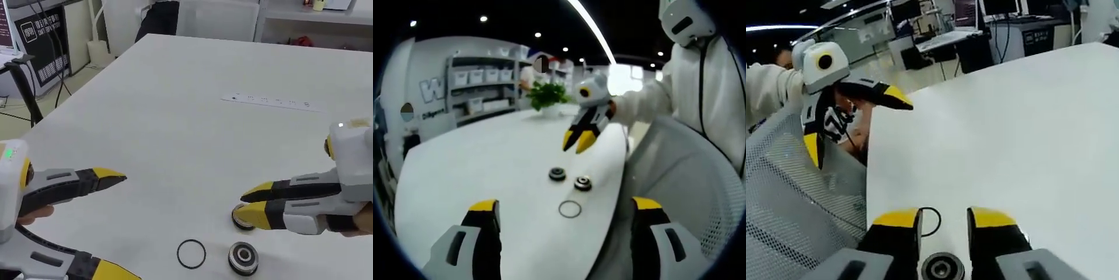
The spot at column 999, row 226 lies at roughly 8.3 cm from the camera.
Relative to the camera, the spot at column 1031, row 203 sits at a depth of 19.9 cm.
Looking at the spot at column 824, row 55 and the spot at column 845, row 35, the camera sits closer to the spot at column 824, row 55.
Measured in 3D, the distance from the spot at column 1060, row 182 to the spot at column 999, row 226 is 18.2 cm.
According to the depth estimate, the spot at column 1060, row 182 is 20.4 cm from the camera.
